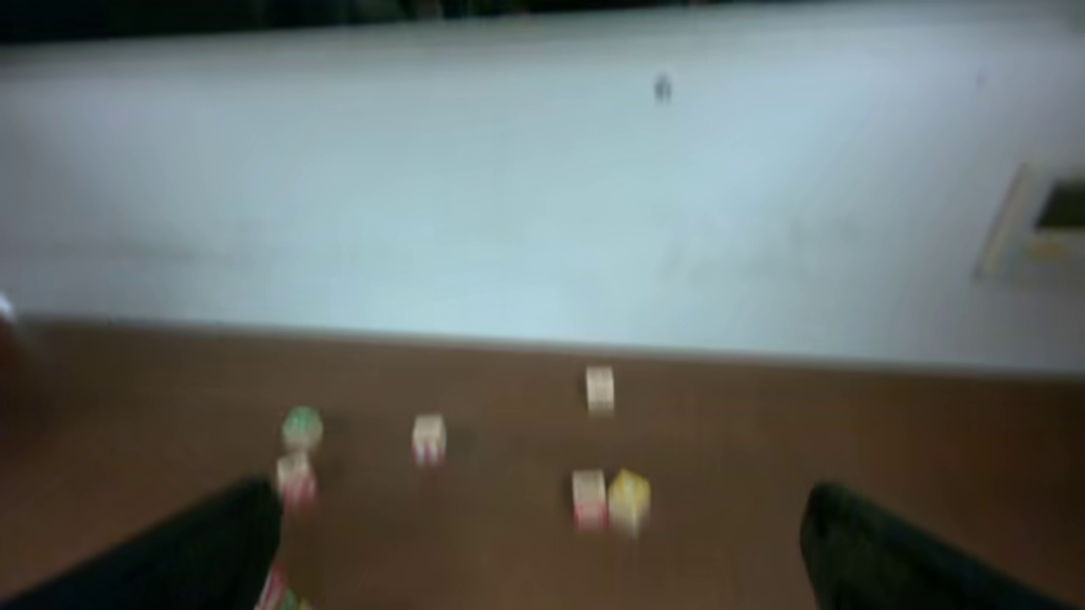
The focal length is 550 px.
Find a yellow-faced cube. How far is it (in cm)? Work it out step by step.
Pixel: (631, 490)
Edges: (619, 530), (637, 476)
Apparent size = sqrt((637 - 619)**2 + (530 - 476)**2) = 57 px
Actual size ~ 5.4 cm
Distance = focal length * actual size / apparent size = 550 * 5.4 / 57 = 52.1 cm
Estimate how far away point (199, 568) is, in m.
0.073
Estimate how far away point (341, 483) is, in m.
0.583
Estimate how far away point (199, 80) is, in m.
0.623
